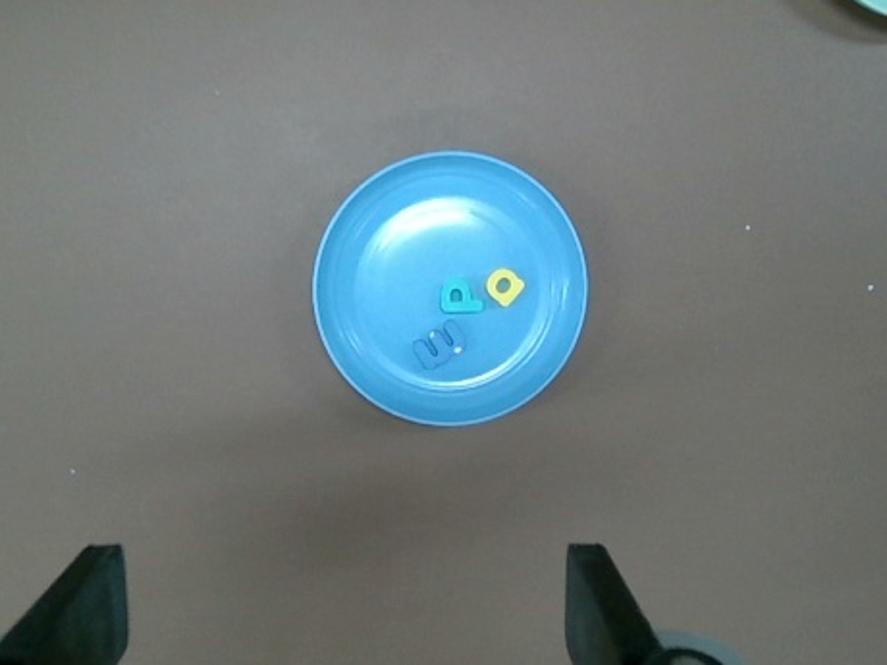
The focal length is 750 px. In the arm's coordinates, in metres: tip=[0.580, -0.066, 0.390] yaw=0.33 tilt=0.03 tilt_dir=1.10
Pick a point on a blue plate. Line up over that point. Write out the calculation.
Blue plate: pixel (417, 332)
Where the gripper would land: (372, 326)
Gap right in the image ≈ 0.032 m
Gap up in the image ≈ -0.005 m
Image right, in the arm's axes = (cos(yaw), sin(yaw)) = (cos(0.33), sin(0.33)) = (0.946, 0.324)
Image up, in the arm's axes = (-sin(yaw), cos(yaw)) = (-0.324, 0.946)
Move = gap right × image right + gap up × image up = 0.032 × (0.946, 0.324) + (-0.005) × (-0.324, 0.946) = (0.032, 0.006) m
New position = tip + move = (0.580, -0.066) + (0.032, 0.006) = (0.612, -0.060) m
Length of the move = √(0.032² + 0.006²) = 0.033 m
Lined up already (within 0.02 m)? 0.033 ≥ 0.02, so no
